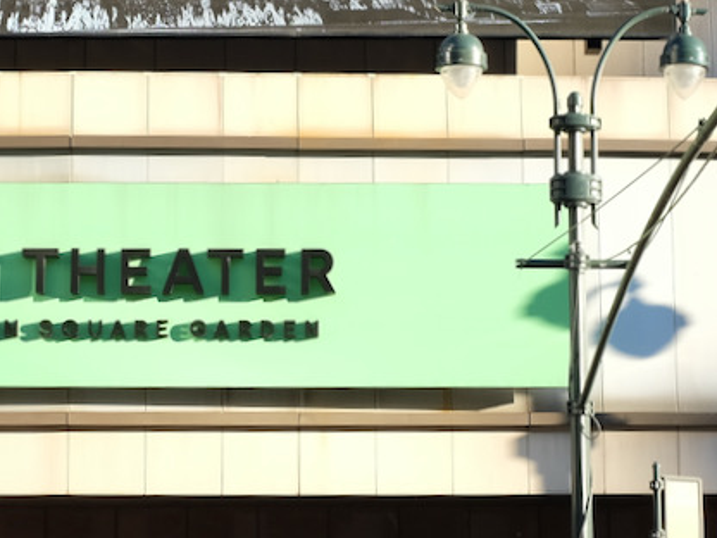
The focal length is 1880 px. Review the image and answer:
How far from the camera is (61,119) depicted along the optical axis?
75.8ft

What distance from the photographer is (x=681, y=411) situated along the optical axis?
2301 centimetres

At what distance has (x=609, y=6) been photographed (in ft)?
82.1

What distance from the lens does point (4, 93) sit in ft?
75.9

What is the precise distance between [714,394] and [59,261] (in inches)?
321

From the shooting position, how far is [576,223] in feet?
60.8

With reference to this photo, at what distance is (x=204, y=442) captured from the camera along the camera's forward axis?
22.6 metres

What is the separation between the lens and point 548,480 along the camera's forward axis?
901 inches

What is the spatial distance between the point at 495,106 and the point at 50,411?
666 centimetres

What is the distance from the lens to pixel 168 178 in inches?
915

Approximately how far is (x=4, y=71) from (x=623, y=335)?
28.8 ft

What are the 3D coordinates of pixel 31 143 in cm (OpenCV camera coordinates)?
(-402, -154, 2308)

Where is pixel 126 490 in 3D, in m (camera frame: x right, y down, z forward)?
(-2.79, 2.67, 22.42)

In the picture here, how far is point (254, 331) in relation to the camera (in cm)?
2277

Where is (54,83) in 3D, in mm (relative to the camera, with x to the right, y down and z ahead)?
(-3761, -2285, 23226)

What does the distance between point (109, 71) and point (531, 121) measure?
567cm

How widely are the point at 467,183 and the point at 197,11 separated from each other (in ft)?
14.4

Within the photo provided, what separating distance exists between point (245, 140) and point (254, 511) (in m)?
4.75
